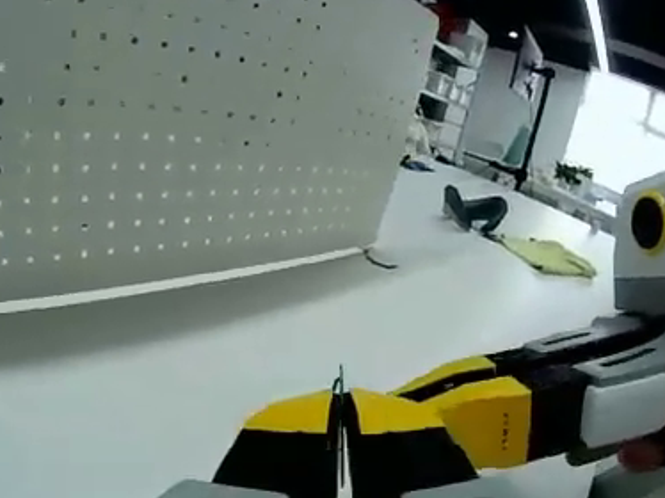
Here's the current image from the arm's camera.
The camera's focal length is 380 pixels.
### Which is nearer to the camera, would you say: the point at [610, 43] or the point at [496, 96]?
the point at [610, 43]

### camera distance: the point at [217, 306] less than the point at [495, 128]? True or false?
true

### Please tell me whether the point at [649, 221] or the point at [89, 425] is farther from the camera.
the point at [89, 425]

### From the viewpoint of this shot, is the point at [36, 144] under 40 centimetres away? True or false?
true

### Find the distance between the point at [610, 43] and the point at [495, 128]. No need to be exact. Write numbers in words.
two hundred twelve centimetres

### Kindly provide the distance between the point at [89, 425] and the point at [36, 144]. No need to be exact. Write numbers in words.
twenty centimetres

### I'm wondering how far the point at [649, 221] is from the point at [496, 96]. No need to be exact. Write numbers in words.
five hundred forty-six centimetres

